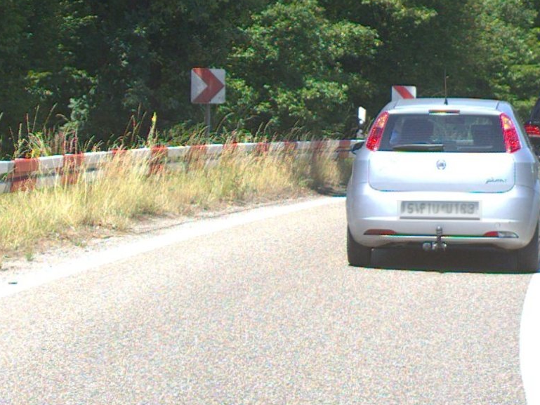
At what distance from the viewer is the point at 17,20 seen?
30.2m

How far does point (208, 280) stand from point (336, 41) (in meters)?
38.0

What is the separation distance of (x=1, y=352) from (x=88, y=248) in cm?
806

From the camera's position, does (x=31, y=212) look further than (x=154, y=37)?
No

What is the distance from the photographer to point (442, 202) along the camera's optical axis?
19294mm

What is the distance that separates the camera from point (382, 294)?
1733 cm

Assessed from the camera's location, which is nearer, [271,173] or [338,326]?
[338,326]

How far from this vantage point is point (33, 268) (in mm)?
18301

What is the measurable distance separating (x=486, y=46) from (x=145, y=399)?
56465mm

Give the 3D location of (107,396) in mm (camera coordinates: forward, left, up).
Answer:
(11304, 760, -905)

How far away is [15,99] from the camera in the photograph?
30393mm

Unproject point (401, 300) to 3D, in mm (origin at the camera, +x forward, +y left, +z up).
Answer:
(16975, -924, -684)

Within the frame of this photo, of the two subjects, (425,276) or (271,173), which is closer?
(425,276)

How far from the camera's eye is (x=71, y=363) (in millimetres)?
12606

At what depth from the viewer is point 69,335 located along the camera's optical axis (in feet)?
45.4

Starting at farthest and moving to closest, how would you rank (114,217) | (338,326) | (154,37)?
(154,37) → (114,217) → (338,326)

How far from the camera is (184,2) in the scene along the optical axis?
3586 centimetres

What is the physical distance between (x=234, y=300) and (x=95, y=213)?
7.23m

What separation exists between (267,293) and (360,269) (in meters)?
2.61

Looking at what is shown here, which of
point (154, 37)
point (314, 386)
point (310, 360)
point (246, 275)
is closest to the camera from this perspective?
point (314, 386)

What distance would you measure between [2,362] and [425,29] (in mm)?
55903

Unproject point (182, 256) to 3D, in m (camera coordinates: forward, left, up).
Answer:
(20.32, 0.74, -0.45)

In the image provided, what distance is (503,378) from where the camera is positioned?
12.5 meters
